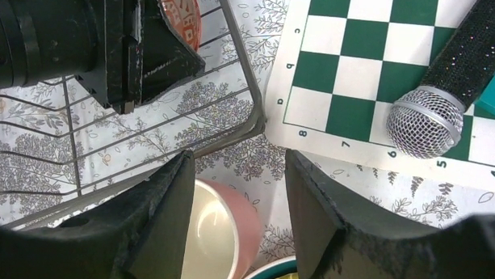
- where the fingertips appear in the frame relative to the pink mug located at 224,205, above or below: Above.
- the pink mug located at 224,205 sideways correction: 0.4 inches left.
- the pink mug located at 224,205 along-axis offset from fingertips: 0.5 inches.
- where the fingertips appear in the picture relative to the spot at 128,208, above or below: Above.
